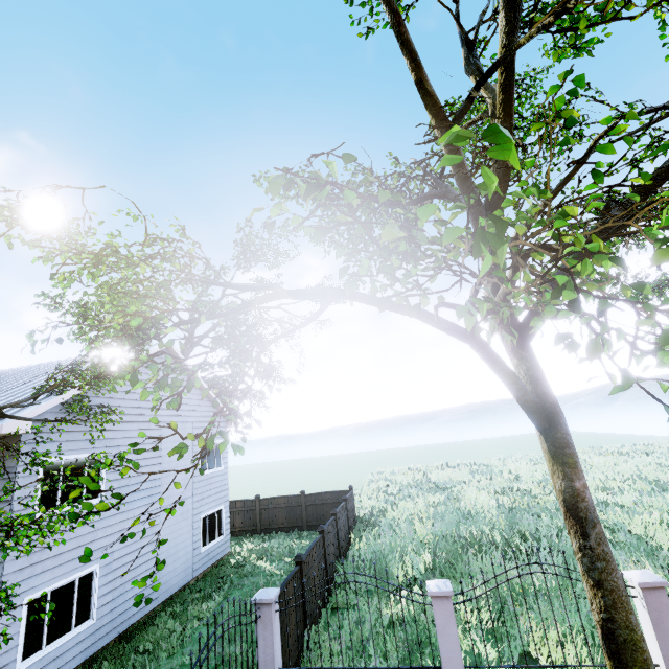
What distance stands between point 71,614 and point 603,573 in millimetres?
11875

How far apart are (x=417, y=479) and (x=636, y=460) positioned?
16.6 metres

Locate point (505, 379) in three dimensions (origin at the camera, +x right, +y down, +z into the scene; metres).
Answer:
(2.96, 0.79, 5.79)

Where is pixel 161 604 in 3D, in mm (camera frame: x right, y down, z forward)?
(-5863, 9157, 11336)

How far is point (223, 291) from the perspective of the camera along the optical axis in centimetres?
2950

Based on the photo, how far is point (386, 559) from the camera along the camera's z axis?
40.5ft

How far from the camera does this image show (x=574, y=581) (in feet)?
32.5

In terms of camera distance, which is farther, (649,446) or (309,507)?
(649,446)

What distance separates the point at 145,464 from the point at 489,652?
37.3 ft

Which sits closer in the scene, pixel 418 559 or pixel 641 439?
pixel 418 559

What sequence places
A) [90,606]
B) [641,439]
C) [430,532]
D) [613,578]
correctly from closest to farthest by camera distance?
[613,578], [90,606], [430,532], [641,439]

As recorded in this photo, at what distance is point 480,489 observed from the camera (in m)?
22.5

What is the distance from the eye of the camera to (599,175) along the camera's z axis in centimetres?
284

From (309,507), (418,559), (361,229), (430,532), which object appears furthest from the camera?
(309,507)

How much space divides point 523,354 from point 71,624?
12550mm

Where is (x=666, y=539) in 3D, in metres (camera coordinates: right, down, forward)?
(11.63, 7.20, 11.72)

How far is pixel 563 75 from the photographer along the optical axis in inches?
94.3

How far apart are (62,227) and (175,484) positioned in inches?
178

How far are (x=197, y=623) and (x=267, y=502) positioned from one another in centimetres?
915

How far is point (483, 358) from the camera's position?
19.6ft

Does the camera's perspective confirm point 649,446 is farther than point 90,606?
Yes

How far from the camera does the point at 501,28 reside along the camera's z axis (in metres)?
5.40

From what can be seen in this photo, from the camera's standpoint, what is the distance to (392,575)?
1071 cm
